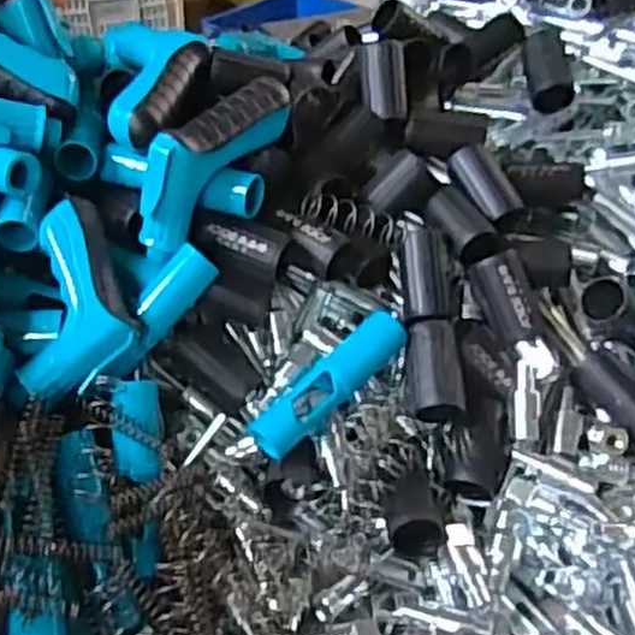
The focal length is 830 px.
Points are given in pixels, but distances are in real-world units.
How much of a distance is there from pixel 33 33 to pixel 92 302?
0.218 m

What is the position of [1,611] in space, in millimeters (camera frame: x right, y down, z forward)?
(-172, 161, 427)

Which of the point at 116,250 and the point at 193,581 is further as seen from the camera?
the point at 116,250

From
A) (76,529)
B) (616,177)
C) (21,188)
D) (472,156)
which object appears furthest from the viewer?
(616,177)

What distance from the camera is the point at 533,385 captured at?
569 millimetres

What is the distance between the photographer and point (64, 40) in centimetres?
58.5

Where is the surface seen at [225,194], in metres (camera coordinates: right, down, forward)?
(-0.063, -0.082, 0.550)

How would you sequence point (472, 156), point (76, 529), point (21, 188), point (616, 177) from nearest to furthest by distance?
point (76, 529) < point (21, 188) < point (472, 156) < point (616, 177)

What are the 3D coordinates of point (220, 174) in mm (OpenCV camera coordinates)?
(-66, -94, 549)

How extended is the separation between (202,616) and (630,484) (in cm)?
29.2

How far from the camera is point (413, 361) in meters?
0.562

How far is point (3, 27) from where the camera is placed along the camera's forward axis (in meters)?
0.565

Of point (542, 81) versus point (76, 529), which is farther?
point (542, 81)

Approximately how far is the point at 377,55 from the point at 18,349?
1.146 feet

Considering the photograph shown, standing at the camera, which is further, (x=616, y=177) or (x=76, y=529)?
(x=616, y=177)

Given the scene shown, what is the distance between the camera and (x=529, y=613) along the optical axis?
525 millimetres

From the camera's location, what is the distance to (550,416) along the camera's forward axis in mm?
582

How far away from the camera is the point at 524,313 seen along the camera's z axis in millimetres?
578

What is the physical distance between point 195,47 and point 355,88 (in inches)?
5.37

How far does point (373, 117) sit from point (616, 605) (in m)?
0.371

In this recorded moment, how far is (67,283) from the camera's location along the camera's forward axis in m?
0.504

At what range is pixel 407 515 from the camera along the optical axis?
513 mm

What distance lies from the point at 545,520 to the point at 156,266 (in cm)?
30.0
